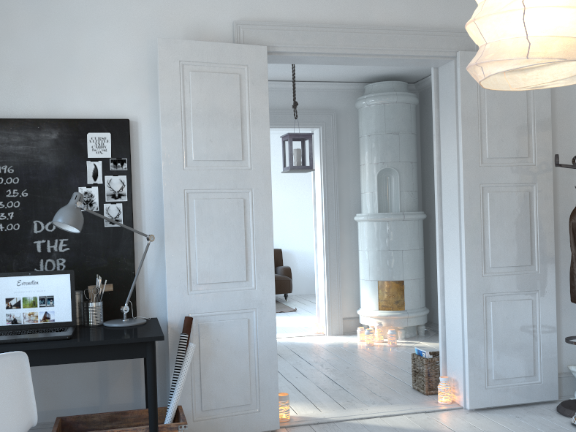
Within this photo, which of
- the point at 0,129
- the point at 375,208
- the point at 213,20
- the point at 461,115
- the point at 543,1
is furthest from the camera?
the point at 375,208

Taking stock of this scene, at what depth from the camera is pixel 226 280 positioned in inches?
150

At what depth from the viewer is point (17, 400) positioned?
2508mm

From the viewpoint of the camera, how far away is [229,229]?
382 cm

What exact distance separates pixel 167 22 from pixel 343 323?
4364 millimetres

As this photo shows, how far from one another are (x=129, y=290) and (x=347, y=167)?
407cm

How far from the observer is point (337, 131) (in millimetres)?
7320

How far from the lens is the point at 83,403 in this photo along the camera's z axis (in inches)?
146

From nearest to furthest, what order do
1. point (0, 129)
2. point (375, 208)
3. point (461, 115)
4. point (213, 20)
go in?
point (0, 129) < point (213, 20) < point (461, 115) < point (375, 208)

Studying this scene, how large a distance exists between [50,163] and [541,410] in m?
3.43

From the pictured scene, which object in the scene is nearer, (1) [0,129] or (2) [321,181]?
(1) [0,129]

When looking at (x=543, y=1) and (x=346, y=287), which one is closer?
(x=543, y=1)

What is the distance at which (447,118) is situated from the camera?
4436mm

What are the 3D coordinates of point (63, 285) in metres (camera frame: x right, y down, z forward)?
(-1.17, 0.36, 3.33)

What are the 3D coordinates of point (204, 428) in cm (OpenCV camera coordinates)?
(-49, 124, 373)

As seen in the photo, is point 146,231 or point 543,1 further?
point 146,231

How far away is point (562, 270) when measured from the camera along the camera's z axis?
451cm

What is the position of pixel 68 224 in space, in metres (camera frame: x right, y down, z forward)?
(-1.09, 0.04, 3.18)

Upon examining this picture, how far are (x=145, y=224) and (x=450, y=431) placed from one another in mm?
2195

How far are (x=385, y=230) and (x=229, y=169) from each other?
332 centimetres

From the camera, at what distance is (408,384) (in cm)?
498

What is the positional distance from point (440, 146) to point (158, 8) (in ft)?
6.93

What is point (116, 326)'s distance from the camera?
133 inches
